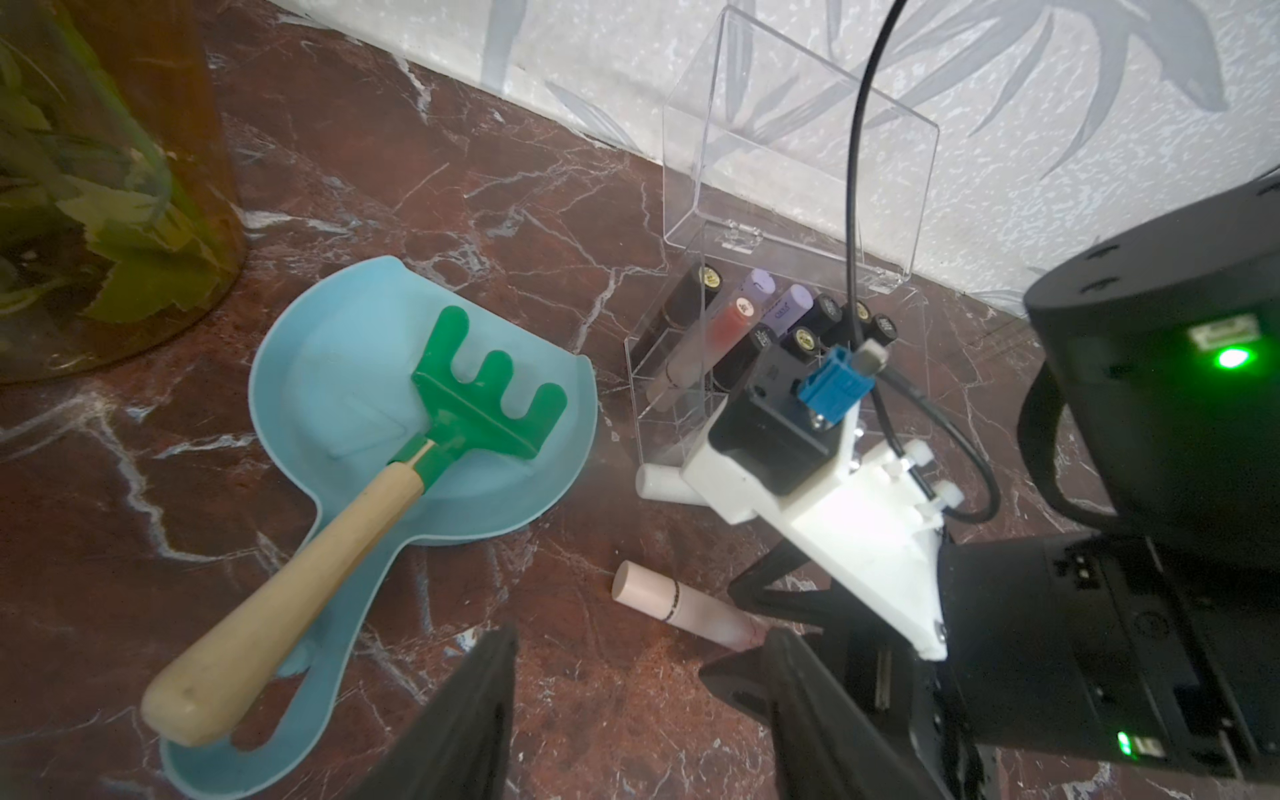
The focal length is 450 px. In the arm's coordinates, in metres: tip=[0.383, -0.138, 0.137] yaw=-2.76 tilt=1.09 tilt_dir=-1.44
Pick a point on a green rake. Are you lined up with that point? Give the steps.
Green rake: pixel (485, 395)
Where the gripper would land if lowered vertically: (512, 675)
Gap right in the image ≈ -0.033 m
Gap up in the image ≈ 0.110 m
Image right, in the arm's axes = (cos(yaw), sin(yaw)) = (cos(-2.76), sin(-2.76)) = (-0.928, -0.372)
Image up, in the arm's axes = (-sin(yaw), cos(yaw)) = (0.372, -0.928)
Move = gap right × image right + gap up × image up = -0.033 × (-0.928, -0.372) + 0.110 × (0.372, -0.928) = (0.072, -0.090) m
Goal = tip + move = (0.383, -0.138) + (0.072, -0.090) = (0.455, -0.228) m
Distance to move = √(0.072² + (-0.090)²) = 0.115 m
Lined up (within 0.02 m)? 0.115 ≥ 0.02, so no
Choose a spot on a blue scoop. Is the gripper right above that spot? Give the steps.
Blue scoop: pixel (312, 361)
Where the gripper would land if lowered vertically: (512, 675)
Gap right in the image ≈ -0.111 m
Gap up in the image ≈ 0.117 m
Image right, in the arm's axes = (cos(yaw), sin(yaw)) = (cos(-2.76), sin(-2.76)) = (-0.928, -0.372)
Image up, in the arm's axes = (-sin(yaw), cos(yaw)) = (0.372, -0.928)
Move = gap right × image right + gap up × image up = -0.111 × (-0.928, -0.372) + 0.117 × (0.372, -0.928) = (0.147, -0.067) m
Goal = tip + move = (0.383, -0.138) + (0.147, -0.067) = (0.530, -0.205) m
Distance to move = √(0.147² + (-0.067)²) = 0.162 m
Lined up (within 0.02 m)? 0.162 ≥ 0.02, so no
